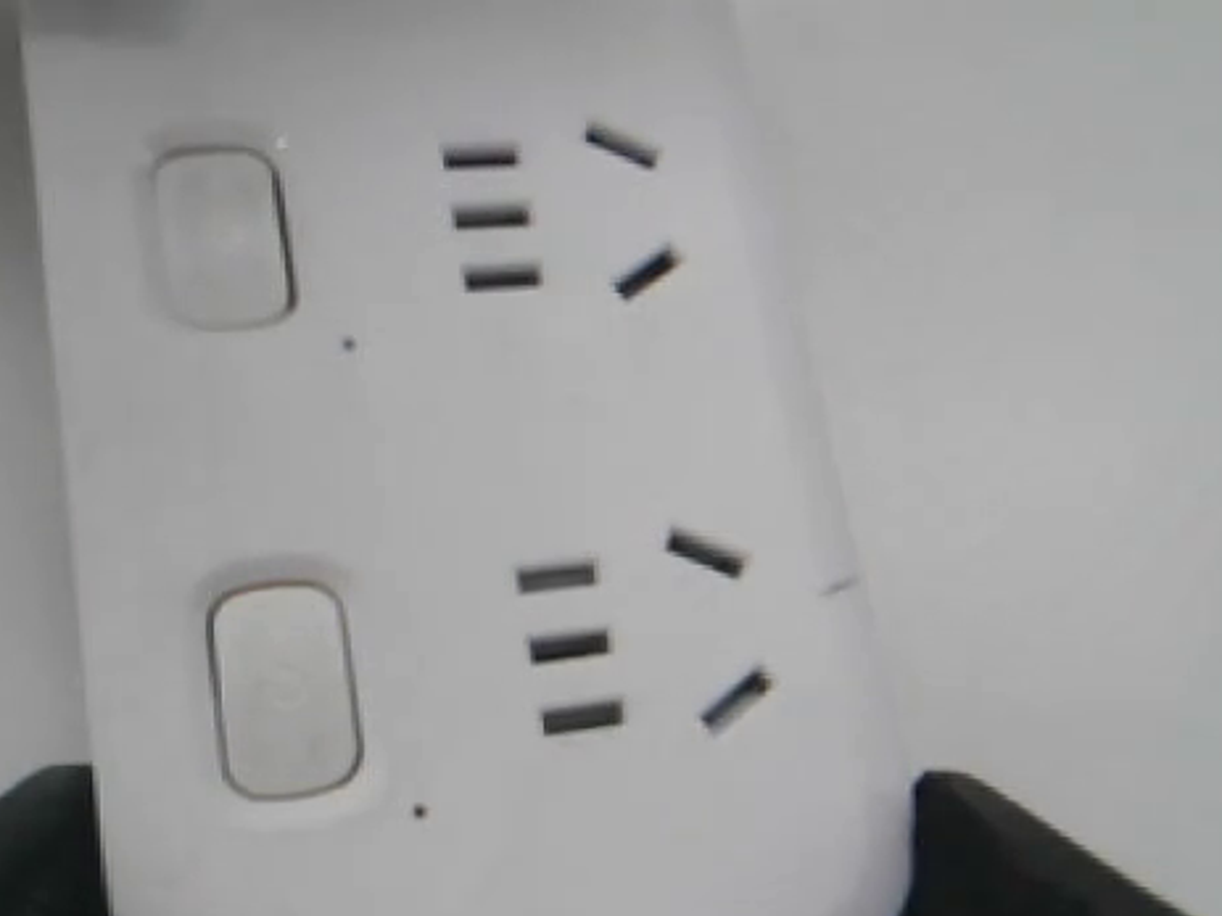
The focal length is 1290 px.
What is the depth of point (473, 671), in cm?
10.3
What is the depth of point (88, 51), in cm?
11.2
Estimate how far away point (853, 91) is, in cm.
16.5
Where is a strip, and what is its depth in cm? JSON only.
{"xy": [473, 872], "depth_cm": 9.7}
